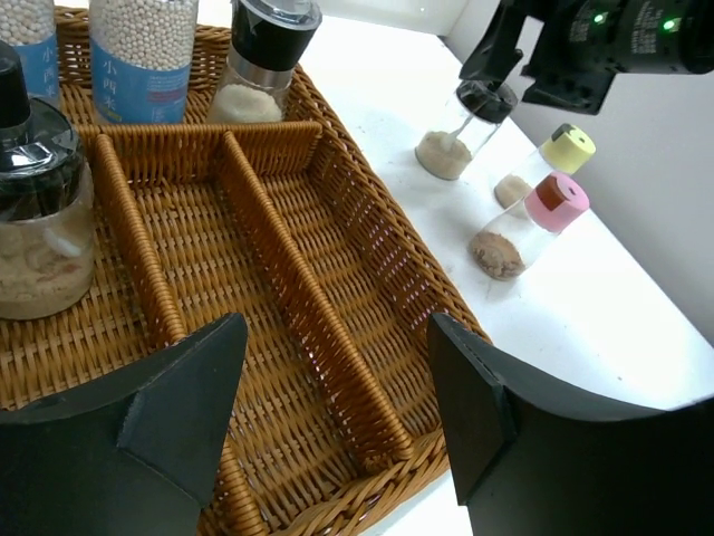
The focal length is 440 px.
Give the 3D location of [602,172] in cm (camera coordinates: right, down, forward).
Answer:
(39.5, -15.8, 67.0)

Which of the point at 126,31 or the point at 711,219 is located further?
the point at 711,219

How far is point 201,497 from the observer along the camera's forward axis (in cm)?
10.7

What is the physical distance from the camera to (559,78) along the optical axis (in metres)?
0.361

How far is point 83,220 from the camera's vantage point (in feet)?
0.688

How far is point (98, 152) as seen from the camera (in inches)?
10.53

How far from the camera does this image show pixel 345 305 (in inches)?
13.24

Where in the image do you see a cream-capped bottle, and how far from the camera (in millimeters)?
[568,149], 467 millimeters

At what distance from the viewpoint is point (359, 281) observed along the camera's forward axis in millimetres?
354

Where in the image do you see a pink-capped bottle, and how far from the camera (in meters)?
(524,229), 0.413 meters

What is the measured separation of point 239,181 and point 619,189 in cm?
60.3

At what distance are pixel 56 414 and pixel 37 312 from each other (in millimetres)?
211

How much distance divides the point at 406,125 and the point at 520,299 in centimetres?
25.8

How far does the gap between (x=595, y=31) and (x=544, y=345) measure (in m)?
0.268

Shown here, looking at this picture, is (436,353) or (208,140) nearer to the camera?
(436,353)

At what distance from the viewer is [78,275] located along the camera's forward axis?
235 mm

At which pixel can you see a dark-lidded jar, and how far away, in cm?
(39, 223), 18.7 cm

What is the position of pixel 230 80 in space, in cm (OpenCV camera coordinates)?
(-9.0, -14.6, 32.7)

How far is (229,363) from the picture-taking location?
0.429ft

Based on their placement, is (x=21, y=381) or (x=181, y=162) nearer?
(x=21, y=381)
